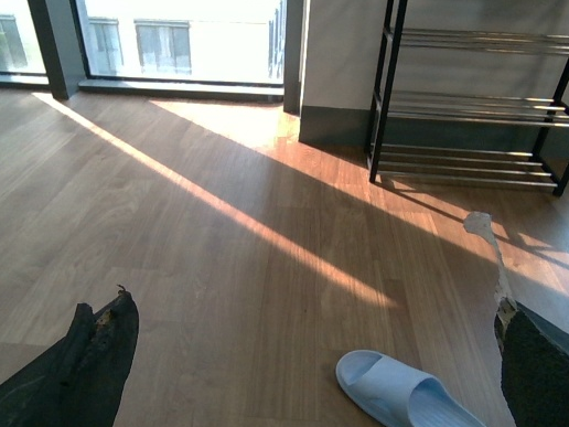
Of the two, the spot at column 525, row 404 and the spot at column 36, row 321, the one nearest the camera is the spot at column 525, row 404.
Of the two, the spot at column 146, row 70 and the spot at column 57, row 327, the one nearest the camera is the spot at column 57, row 327.
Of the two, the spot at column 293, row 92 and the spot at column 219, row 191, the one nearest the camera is the spot at column 219, row 191.
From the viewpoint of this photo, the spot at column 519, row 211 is 1078 mm away.
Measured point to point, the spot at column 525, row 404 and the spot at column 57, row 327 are 791 mm apart.
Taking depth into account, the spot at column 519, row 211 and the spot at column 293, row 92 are 804 mm apart.
